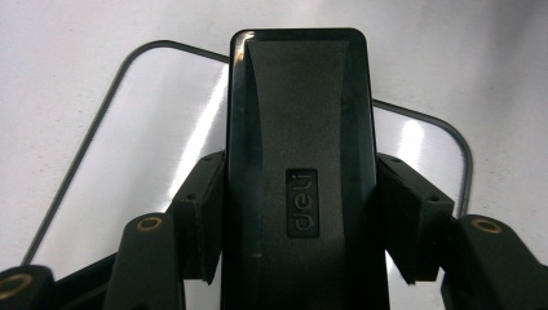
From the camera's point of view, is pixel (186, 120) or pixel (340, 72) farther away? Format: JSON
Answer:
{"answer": "pixel (186, 120)"}
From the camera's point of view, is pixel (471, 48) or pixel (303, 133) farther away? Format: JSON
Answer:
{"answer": "pixel (471, 48)"}
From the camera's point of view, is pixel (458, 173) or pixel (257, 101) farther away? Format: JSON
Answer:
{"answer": "pixel (458, 173)"}
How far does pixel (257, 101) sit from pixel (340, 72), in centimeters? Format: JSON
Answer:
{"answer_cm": 2.7}
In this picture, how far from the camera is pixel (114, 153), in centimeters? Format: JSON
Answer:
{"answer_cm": 12.7}
